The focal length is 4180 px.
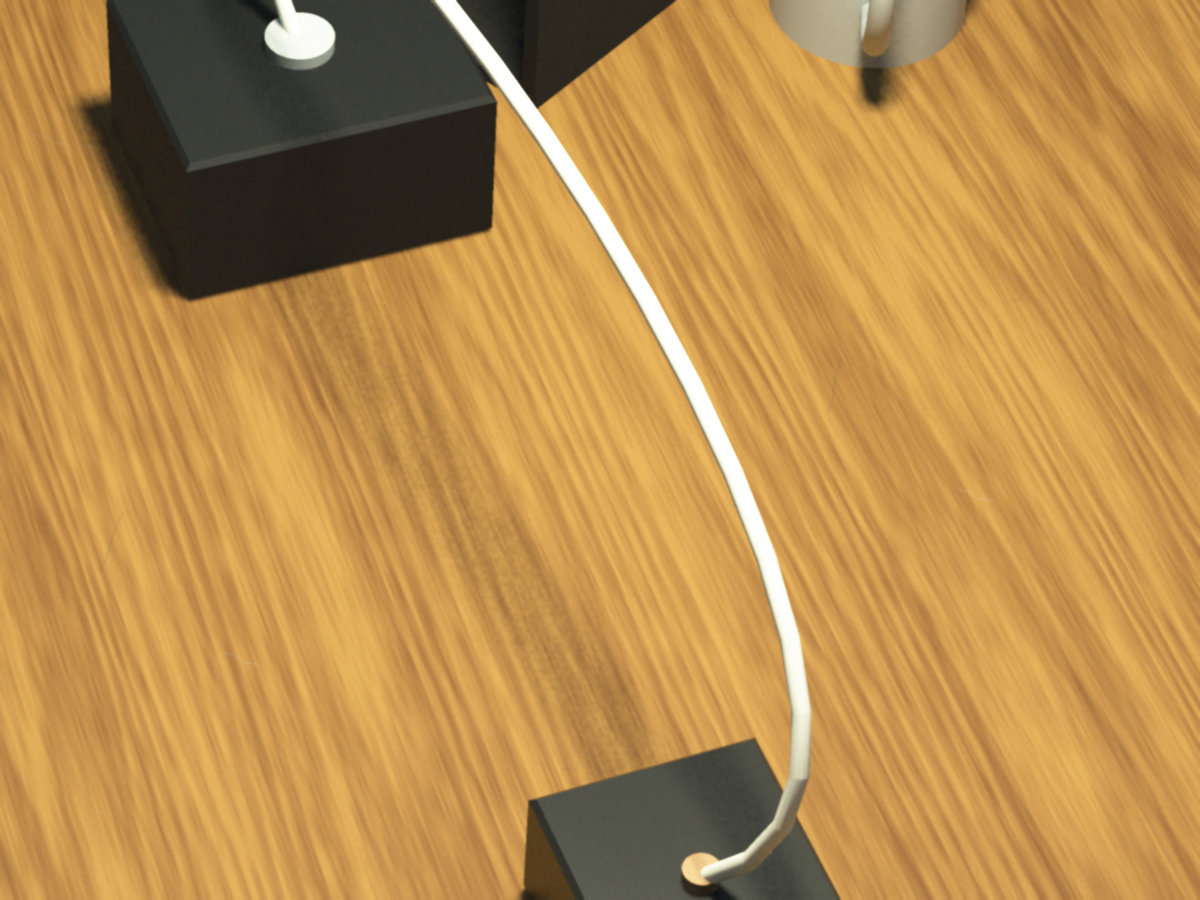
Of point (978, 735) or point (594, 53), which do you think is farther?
point (594, 53)

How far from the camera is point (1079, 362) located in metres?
1.486

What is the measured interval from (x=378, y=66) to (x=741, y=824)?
1.127 ft

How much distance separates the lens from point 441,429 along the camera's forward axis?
1.448 m

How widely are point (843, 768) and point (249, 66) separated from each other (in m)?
0.336

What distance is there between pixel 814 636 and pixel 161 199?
291mm

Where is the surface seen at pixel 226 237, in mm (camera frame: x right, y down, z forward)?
(-131, -75, 1468)

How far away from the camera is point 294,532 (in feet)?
4.632

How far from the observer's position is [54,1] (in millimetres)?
1592

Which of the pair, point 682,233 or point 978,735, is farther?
point 682,233

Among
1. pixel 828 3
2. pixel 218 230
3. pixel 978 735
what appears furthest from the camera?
pixel 828 3

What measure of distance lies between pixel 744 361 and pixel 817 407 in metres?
0.033

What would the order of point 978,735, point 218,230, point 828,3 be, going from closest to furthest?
point 978,735
point 218,230
point 828,3

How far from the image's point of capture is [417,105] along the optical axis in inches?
57.67

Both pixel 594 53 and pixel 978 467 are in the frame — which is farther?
pixel 594 53

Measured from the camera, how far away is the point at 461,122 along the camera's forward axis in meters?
1.472

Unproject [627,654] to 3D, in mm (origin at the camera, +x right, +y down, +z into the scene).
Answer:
(9, 68, 1382)

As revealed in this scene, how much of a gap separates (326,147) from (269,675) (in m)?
0.200

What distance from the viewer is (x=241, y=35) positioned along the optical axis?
1.486 metres

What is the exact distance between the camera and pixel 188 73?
147.0cm

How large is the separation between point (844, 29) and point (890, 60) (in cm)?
2.3

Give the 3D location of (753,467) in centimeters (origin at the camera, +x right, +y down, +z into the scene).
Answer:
(5.3, 0.6, 144.3)

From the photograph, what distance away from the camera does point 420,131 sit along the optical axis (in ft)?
4.814
